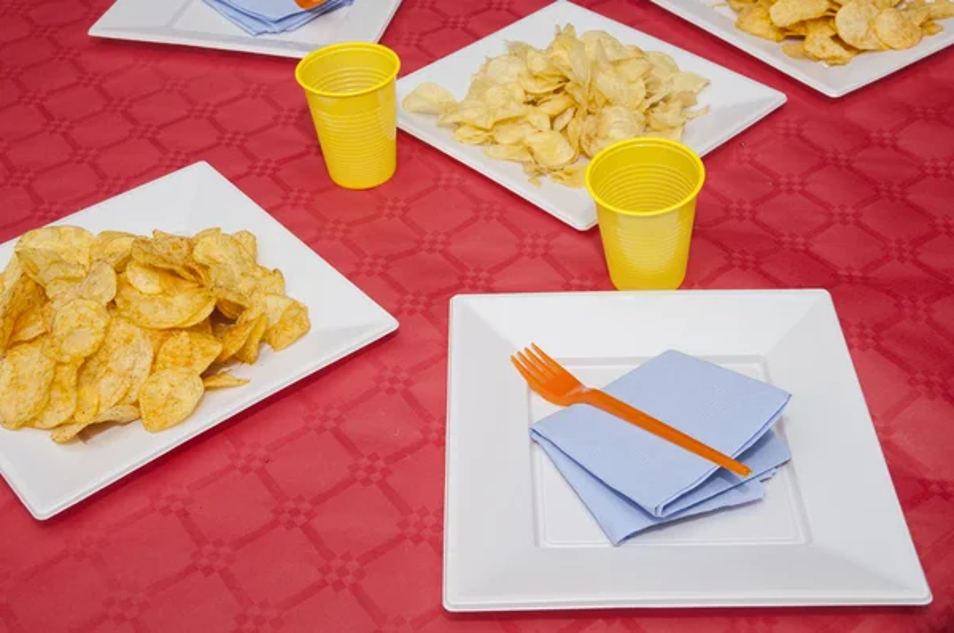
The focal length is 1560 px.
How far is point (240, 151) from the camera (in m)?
1.210
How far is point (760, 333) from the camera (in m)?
0.985
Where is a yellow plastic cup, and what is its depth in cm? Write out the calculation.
Position in the image: (646, 210)
Endpoints: (646, 139), (646, 288)
Span in the image = 288 - 139 = 149 px
Actual span ~ 9.8 cm
Distance from the camera = focal length * actual span / span in the image = 1560 * 9.8 / 149 = 102.6 cm
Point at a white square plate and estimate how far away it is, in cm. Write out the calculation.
Position in the image: (682, 559)
Endpoints: (449, 439), (892, 487)
Span in the image = sqrt((892 - 449)**2 + (487 - 439)**2) = 446 px
Actual span ~ 25.6 cm
Distance from the camera = focal length * actual span / span in the image = 1560 * 25.6 / 446 = 89.5 cm
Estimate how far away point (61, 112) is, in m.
1.272
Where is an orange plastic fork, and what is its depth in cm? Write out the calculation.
Position in the image: (577, 392)
Endpoints: (511, 357), (749, 474)
Span in the image = sqrt((749 - 511)**2 + (474 - 357)**2) = 265 px
Actual span ~ 16.3 cm
Distance from the camera = focal length * actual span / span in the image = 1560 * 16.3 / 265 = 96.0 cm
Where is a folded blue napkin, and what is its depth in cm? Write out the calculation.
Position in the image: (654, 463)
Endpoints: (562, 473), (781, 412)
Span in the image = sqrt((781 - 562)**2 + (473 - 412)**2) = 227 px
Actual span ~ 13.1 cm
Distance from the camera = focal length * actual span / span in the image = 1560 * 13.1 / 227 = 90.0 cm
